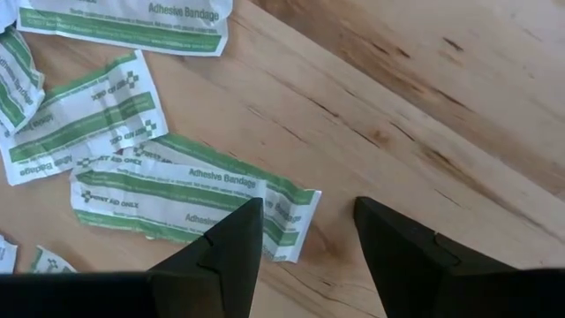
Suppose the green-white strip sachet seen at (291,201) is rotated so it points at the green-striped strip seen at (44,20). Does it then point right or left in the camera's view?

left

Would the green-white strip sachet seen at (291,201) have to shift right in the image to move horizontally toward the green-striped strip seen at (44,20)?

no

